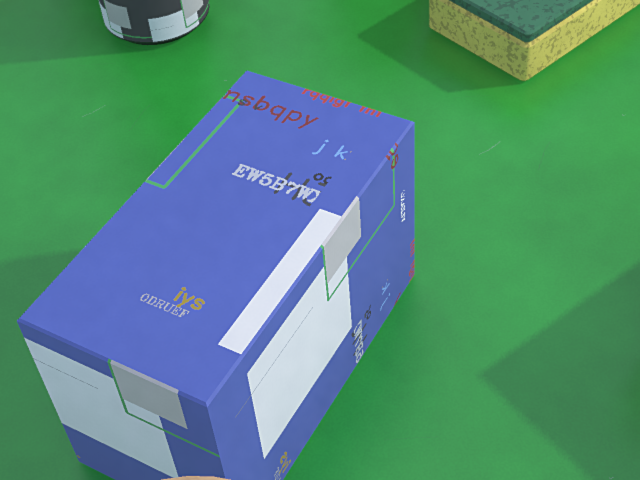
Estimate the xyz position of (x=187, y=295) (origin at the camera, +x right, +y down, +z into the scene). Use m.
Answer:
(-0.038, 0.016, 0.306)

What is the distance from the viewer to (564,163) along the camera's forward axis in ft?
1.46

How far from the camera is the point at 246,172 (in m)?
0.34

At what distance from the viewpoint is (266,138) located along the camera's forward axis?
35.0 centimetres

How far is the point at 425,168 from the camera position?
449 millimetres

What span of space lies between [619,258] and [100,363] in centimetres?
21.0

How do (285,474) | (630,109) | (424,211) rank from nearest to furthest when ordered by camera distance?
(285,474), (424,211), (630,109)

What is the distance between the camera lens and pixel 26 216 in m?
0.45

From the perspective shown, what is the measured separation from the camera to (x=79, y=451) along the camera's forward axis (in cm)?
35.4

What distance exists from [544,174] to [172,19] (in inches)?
7.60

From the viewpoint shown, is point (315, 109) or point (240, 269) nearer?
point (240, 269)

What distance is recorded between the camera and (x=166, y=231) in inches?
12.77

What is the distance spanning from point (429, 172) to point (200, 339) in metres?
0.18

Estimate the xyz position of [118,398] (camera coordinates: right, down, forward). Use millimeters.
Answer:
(-58, 46, 307)

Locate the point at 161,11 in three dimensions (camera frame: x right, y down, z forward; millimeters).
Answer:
(-75, -108, 502)

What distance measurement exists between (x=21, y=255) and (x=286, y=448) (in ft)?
0.50

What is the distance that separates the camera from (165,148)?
468mm

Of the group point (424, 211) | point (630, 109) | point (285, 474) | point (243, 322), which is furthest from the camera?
point (630, 109)

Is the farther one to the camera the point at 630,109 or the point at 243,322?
the point at 630,109

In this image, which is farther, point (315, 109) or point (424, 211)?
point (424, 211)

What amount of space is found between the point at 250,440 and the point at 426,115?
0.675 feet

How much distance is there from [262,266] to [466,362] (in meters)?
0.10

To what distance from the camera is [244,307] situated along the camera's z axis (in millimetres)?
302
